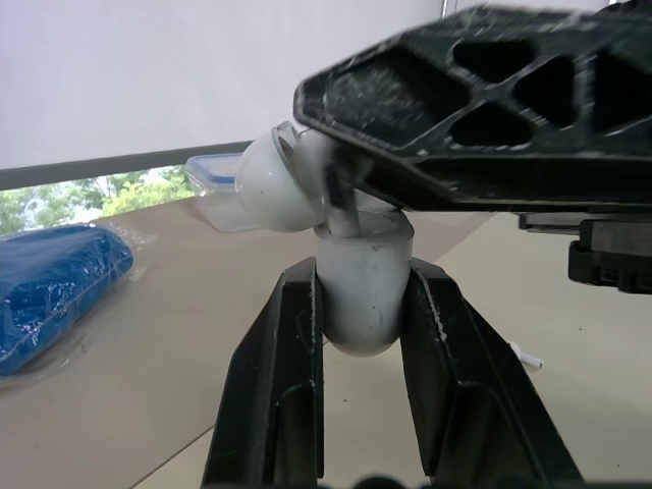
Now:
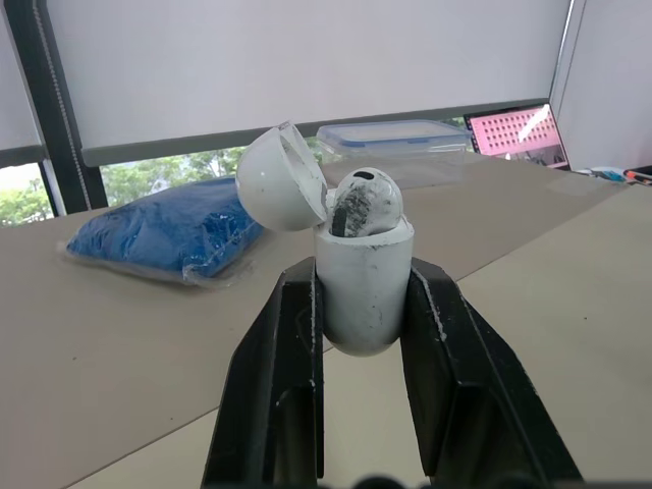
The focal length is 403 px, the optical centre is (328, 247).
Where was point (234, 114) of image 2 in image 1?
[95, 140]
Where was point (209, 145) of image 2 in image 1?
[65, 175]
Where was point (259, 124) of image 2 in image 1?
[127, 151]
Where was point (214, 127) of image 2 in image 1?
[70, 156]
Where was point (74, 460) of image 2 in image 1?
out of view
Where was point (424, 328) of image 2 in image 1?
on the gripper
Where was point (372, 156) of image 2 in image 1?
hidden
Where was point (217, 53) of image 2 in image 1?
[68, 72]
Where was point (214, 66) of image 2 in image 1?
[65, 87]
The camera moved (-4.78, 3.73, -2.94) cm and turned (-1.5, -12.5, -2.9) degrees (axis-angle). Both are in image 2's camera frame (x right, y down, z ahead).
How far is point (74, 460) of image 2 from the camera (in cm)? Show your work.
Match in image 1: out of view, so can't triangulate
Estimated depth: about 18.4 cm
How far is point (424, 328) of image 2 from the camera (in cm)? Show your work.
Match in image 1: it moves with the camera, so can't triangulate
Estimated depth: about 7.0 cm
